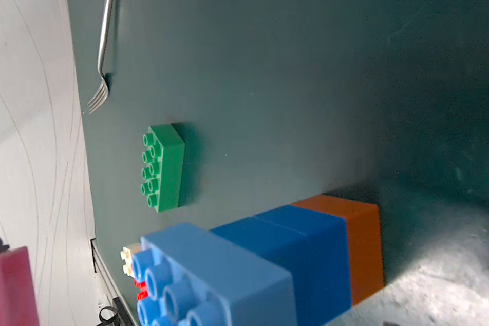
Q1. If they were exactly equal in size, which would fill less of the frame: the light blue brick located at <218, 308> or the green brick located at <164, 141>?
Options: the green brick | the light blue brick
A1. the green brick

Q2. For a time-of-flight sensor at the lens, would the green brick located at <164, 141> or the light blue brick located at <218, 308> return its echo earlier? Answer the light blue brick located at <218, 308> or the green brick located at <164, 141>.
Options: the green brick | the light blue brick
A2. the light blue brick

